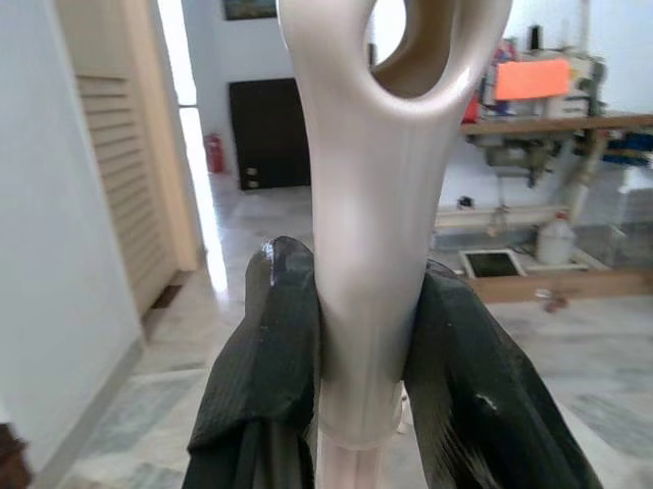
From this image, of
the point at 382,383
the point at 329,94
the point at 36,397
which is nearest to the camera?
the point at 329,94

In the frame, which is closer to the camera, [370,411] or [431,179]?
[431,179]

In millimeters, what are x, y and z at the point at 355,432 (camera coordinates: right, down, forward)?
(6, 46, 99)

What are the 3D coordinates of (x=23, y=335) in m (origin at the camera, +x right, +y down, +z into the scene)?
(-0.686, 0.211, 0.914)

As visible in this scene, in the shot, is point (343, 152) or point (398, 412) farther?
point (398, 412)

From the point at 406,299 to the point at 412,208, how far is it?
0.060ft

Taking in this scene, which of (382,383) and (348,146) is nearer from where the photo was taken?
(348,146)

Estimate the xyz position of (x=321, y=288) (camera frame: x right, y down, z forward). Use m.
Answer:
(-0.002, 0.009, 0.077)

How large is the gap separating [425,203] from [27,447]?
116.9 cm

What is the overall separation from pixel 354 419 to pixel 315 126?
0.221 ft

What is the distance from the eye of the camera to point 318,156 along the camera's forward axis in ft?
0.210

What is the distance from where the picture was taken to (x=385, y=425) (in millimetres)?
100

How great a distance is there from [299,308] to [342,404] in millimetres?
32

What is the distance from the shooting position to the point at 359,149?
6.0 centimetres

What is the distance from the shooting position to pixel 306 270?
0.082 meters

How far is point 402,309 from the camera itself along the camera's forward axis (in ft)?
0.248

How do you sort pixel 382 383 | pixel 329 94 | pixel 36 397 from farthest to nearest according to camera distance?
pixel 36 397 > pixel 382 383 > pixel 329 94

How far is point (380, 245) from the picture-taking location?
0.220ft

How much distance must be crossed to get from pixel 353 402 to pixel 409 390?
13 millimetres

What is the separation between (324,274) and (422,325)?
2.2cm

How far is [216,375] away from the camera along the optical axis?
0.210 feet

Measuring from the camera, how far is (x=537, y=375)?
0.065 m

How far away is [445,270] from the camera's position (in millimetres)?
90
